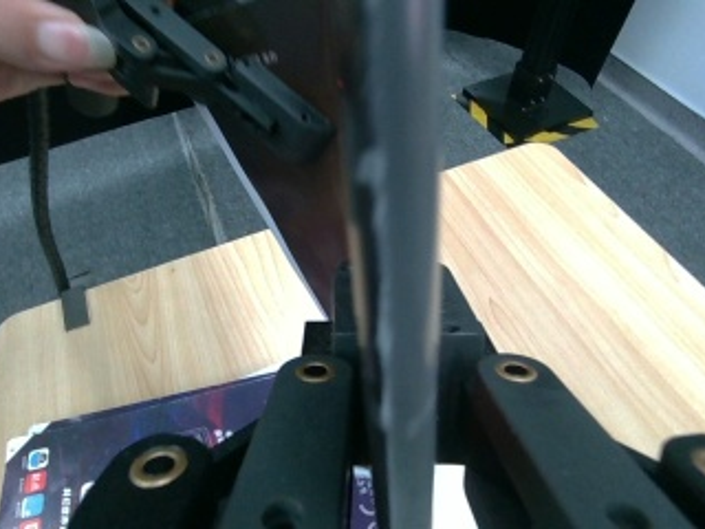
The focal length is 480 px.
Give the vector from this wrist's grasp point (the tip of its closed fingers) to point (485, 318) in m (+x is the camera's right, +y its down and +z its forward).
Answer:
(0.108, 0.040, 0.302)

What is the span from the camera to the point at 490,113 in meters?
1.530

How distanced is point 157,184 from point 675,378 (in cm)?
134.5

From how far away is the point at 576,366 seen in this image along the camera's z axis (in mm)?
388

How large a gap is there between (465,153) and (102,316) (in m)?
1.248

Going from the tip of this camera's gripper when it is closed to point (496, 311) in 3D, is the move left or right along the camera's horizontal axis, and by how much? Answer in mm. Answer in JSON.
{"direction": "right", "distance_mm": 119}

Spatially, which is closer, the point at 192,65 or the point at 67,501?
the point at 192,65

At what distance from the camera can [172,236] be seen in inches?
50.14

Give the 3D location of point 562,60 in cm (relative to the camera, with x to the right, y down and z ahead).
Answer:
(62.7, -60.8, 142.9)

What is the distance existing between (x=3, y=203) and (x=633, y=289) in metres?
1.577

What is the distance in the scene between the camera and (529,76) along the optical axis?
1.461 metres

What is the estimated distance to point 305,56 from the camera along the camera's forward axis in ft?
0.570

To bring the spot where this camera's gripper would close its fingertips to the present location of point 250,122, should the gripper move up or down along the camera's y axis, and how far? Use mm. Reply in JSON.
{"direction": "up", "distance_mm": 59}

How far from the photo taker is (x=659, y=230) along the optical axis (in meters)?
1.247

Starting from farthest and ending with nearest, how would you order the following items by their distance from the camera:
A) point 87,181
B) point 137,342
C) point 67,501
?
point 87,181 > point 137,342 > point 67,501

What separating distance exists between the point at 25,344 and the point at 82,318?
5.0 cm

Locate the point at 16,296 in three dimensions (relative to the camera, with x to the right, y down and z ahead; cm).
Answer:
(-83.5, 7.9, 116.7)

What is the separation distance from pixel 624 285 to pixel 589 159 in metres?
1.129

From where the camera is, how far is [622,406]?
1.208 feet

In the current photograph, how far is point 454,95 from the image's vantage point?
1.623m

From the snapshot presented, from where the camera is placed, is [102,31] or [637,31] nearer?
[102,31]

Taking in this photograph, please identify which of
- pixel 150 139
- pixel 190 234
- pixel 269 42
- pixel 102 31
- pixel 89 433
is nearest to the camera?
pixel 102 31

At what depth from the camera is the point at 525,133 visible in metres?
1.476

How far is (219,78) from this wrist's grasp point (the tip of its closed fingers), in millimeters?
103

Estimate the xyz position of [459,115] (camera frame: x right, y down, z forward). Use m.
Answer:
(0.349, -0.487, 1.568)

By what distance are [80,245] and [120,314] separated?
0.988 m

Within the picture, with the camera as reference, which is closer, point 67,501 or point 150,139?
point 67,501
